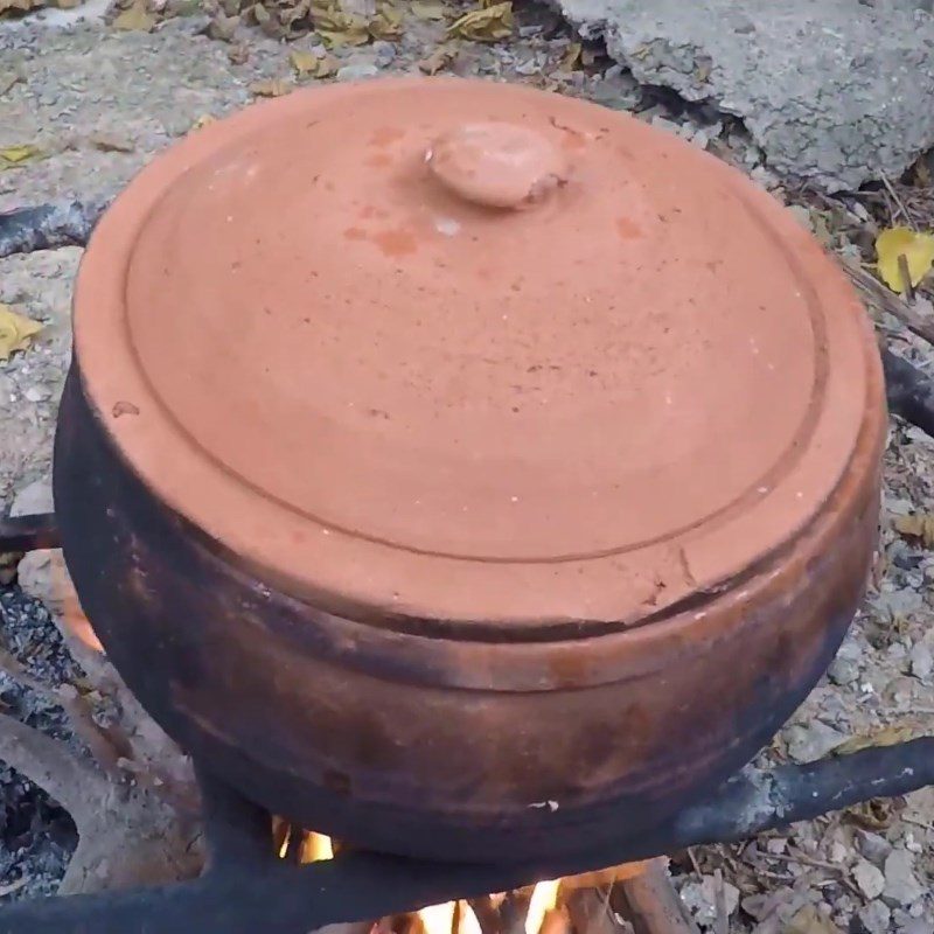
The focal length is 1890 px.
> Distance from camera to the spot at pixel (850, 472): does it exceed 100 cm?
No.
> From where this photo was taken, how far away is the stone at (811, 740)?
About 93.9 cm.
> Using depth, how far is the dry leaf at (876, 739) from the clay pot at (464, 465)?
About 41.6 cm.
